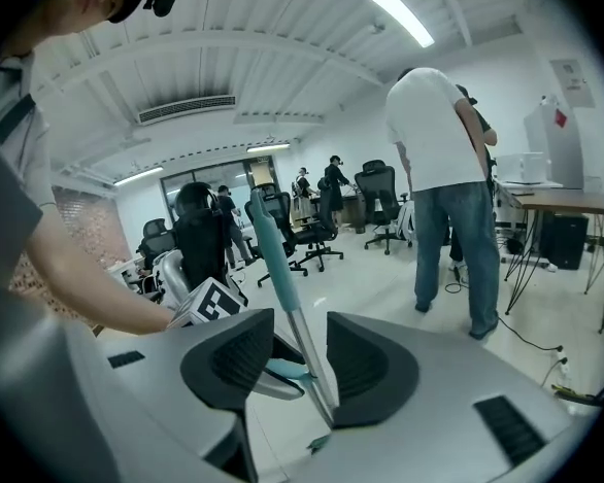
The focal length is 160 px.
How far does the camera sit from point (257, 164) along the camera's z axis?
4246 millimetres

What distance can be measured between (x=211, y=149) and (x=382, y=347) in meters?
4.751

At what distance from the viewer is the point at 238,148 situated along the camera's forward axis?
3769 millimetres

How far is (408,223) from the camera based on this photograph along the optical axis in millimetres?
1455

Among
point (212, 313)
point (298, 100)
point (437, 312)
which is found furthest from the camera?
point (298, 100)

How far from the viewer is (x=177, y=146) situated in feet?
8.233

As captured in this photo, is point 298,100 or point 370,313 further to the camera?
point 298,100

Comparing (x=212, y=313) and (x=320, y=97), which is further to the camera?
(x=320, y=97)

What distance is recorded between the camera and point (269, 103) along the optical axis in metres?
2.242

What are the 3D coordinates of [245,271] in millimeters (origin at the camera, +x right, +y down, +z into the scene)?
(-921, 496, 2454)

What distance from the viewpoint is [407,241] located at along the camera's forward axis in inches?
77.04

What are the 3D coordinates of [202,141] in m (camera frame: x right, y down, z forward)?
(-2.250, -2.249, 2.768)

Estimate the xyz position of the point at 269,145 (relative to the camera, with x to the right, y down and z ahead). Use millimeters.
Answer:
(-820, -2427, 3504)

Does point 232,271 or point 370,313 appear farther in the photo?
point 232,271

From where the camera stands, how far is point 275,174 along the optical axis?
443.1 centimetres

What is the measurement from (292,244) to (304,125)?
125.90 inches

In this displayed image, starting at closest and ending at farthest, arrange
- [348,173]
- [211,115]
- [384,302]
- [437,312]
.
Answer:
[437,312], [384,302], [211,115], [348,173]

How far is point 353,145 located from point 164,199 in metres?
4.805

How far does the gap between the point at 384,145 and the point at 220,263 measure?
123.77 inches

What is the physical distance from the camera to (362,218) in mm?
2977

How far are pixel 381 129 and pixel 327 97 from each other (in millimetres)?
1267

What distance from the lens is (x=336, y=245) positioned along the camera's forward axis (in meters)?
2.584

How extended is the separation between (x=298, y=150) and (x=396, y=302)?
15.196 feet
